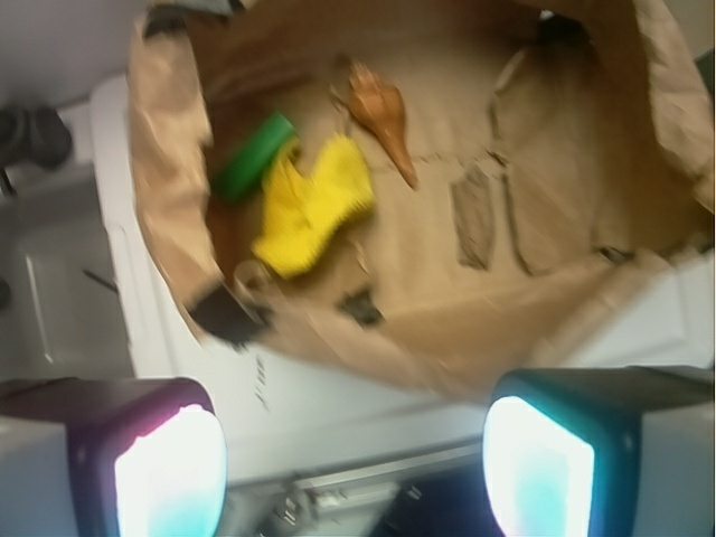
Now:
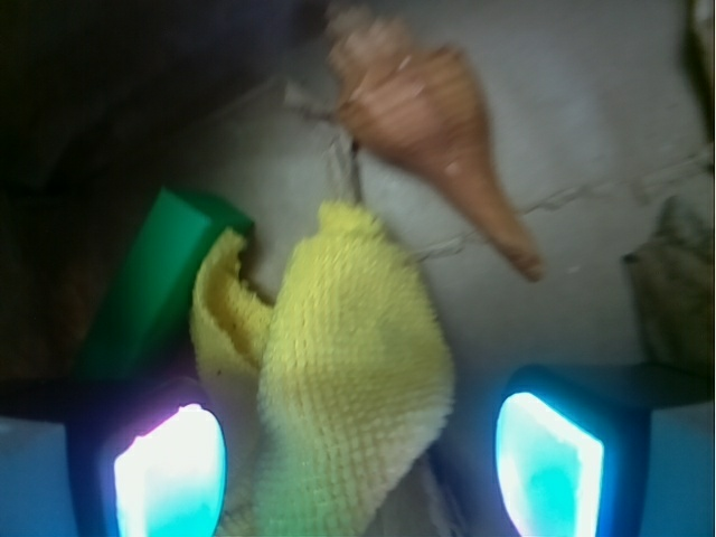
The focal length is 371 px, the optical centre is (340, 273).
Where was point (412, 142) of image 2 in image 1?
[374, 118]
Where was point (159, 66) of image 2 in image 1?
[274, 61]
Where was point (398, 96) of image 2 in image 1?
[373, 100]
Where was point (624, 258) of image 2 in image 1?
[451, 185]
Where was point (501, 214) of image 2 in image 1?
[404, 157]
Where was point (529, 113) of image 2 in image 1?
[423, 121]
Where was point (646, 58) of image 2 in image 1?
[474, 108]
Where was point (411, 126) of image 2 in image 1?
[375, 112]
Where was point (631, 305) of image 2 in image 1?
[451, 205]
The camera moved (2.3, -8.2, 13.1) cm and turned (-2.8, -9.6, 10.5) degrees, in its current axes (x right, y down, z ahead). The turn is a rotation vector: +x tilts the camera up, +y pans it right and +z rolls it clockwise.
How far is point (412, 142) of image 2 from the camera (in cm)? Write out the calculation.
Same point in image 1: (374, 118)
Lens distortion: small
With the camera's turn undone = (374, 118) rotated by (2.8, 9.6, -10.5) degrees = (407, 83)
Parallax in y = 83 - 142 = -59 px
Pixels from centre = 83 - 273 = -190 px
Depth = (focal length * move down - pixels from centre * move ahead) / parallax = (371 * (-8.2) - (-190) * 13.1) / (-59) = (-3042.2 - (-2489)) / (-59) = -553.2 / (-59) = 9.4 cm
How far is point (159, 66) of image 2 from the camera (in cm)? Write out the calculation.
Same point in image 1: (274, 61)
Lens distortion: too large to triangulate
Depth ≈ 10.1 cm
